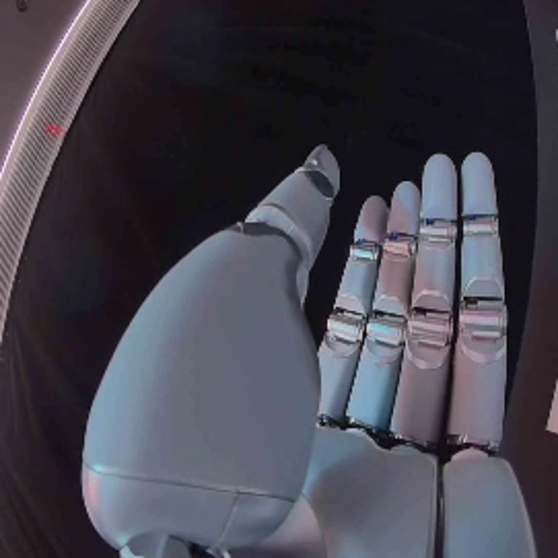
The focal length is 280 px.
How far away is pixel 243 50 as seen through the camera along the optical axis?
31.50 inches

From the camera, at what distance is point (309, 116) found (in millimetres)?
689

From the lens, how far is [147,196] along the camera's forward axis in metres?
0.827

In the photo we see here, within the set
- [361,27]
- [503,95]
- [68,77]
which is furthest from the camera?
[68,77]

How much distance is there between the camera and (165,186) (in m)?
0.808

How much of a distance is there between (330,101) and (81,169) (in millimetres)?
1020

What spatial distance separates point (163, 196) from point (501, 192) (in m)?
0.909

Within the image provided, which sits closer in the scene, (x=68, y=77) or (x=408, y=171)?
(x=408, y=171)

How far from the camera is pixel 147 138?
87.3 cm

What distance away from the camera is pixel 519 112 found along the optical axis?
509 mm

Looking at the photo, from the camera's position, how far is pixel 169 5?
1.015 m

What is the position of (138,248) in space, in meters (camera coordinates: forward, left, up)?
(0.807, 0.432, 0.073)

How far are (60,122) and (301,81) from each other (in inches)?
47.44

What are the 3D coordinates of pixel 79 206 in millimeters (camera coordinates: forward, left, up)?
(948, 798, 221)

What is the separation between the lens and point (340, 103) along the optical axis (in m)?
0.666

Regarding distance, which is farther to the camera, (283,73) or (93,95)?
(93,95)

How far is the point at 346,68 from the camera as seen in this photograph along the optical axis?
2.218 feet

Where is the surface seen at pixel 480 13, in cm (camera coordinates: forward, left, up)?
(56.8, -61.3, 64.5)

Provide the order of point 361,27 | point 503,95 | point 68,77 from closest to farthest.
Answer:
point 503,95, point 361,27, point 68,77

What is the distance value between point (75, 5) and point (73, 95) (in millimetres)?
454

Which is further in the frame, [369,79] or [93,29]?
[93,29]

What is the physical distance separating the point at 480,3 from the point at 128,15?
175.4cm

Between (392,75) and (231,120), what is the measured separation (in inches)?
18.26
